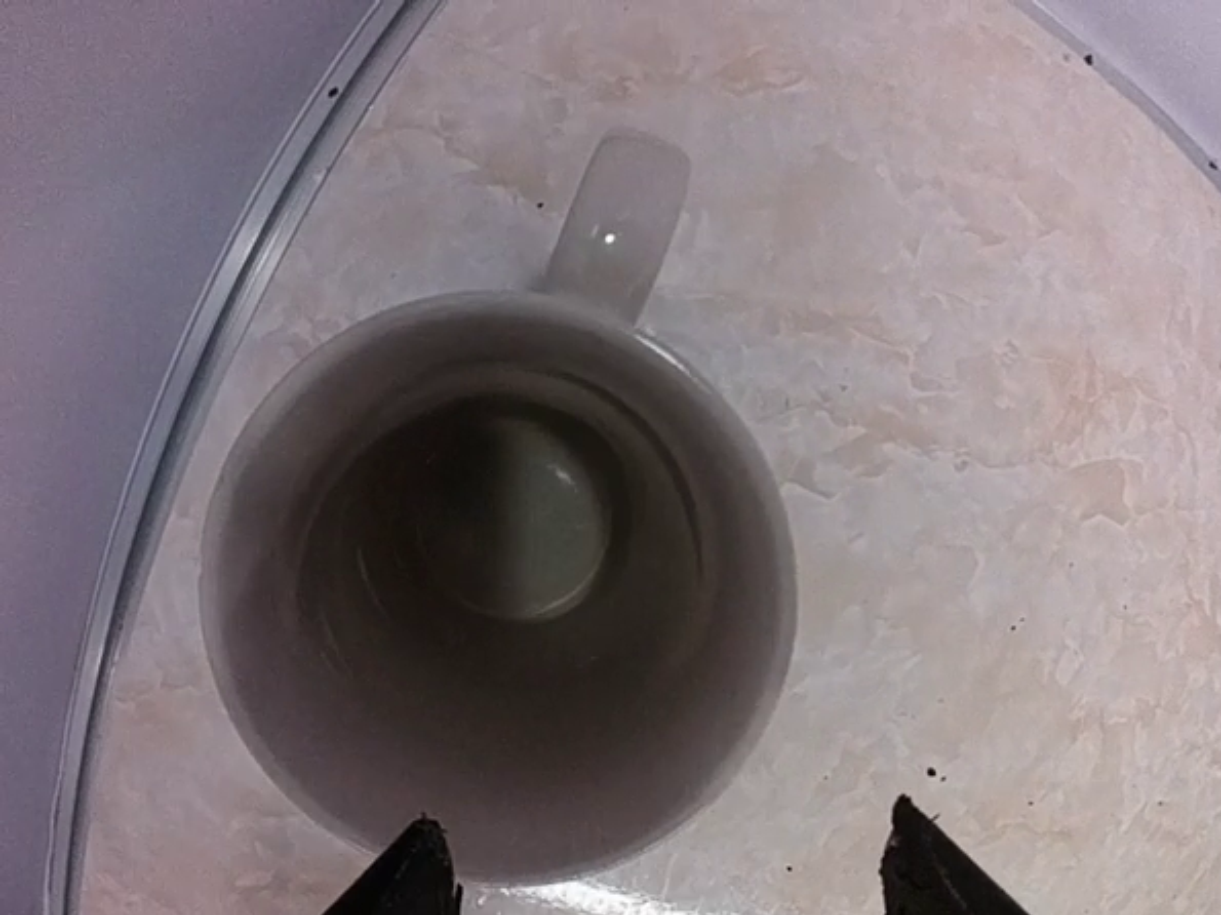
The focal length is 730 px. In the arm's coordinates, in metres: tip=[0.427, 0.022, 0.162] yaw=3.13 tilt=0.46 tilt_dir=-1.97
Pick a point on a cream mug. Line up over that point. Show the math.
Cream mug: pixel (503, 585)
Spot straight below the gripper: (645, 796)
Gap right in the picture ≈ -0.026 m
Gap up in the picture ≈ 0.017 m
Picture right, in the arm's axes = (cos(yaw), sin(yaw)) = (cos(3.13), sin(3.13)) = (-1.000, 0.012)
Picture up, in the arm's axes = (-sin(yaw), cos(yaw)) = (-0.012, -1.000)
Move = gap right × picture right + gap up × picture up = -0.026 × (-1.000, 0.012) + 0.017 × (-0.012, -1.000) = (0.026, -0.017) m
Goal = tip + move = (0.427, 0.022) + (0.026, -0.017) = (0.453, 0.005) m
Length of the move = √(0.026² + (-0.017)²) = 0.031 m
Already lined up (within 0.02 m)? 0.031 ≥ 0.02, so no
